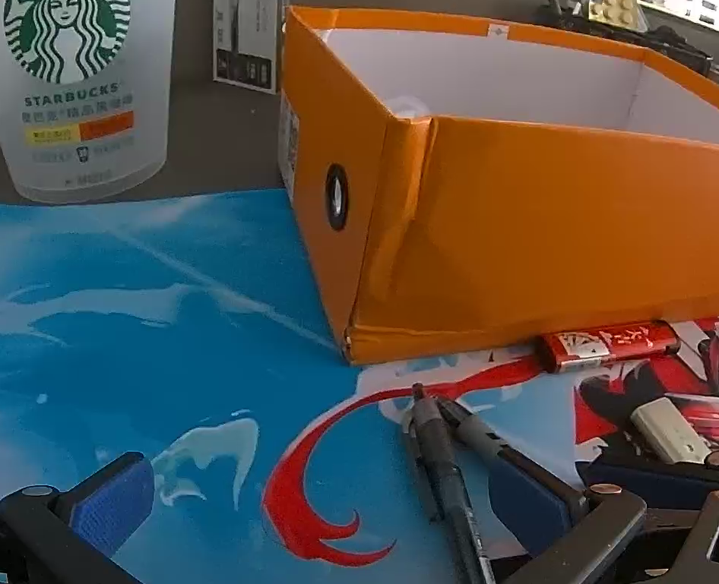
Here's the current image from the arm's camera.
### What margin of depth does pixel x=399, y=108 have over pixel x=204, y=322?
12.8 centimetres

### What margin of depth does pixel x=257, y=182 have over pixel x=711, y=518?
26.4 centimetres

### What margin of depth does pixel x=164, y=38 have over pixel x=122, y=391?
9.8 centimetres

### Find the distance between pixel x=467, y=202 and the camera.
18.7 centimetres

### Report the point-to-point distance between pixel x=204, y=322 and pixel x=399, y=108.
20.8 centimetres

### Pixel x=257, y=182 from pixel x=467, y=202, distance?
18.7 centimetres

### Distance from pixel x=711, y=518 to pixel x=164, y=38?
33.9 centimetres

